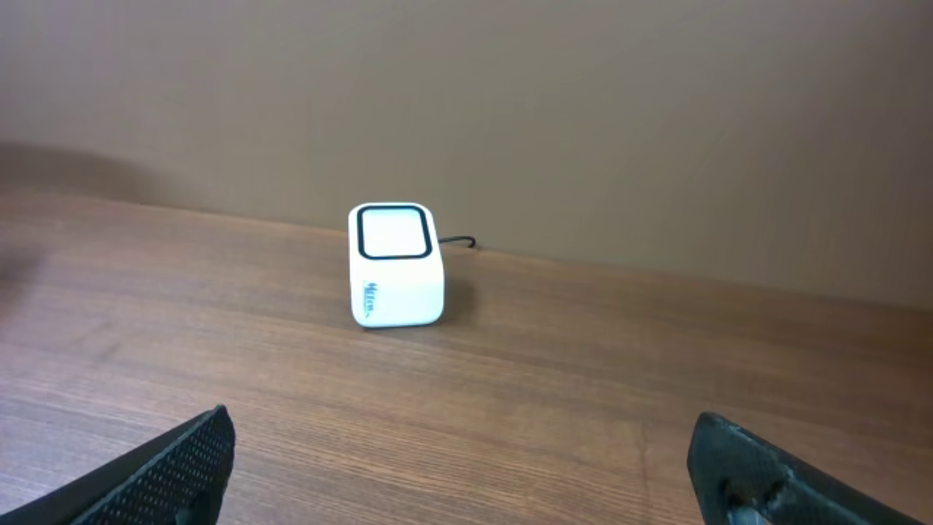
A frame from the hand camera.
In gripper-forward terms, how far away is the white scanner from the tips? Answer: Around 334 mm.
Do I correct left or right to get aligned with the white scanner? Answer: Left.
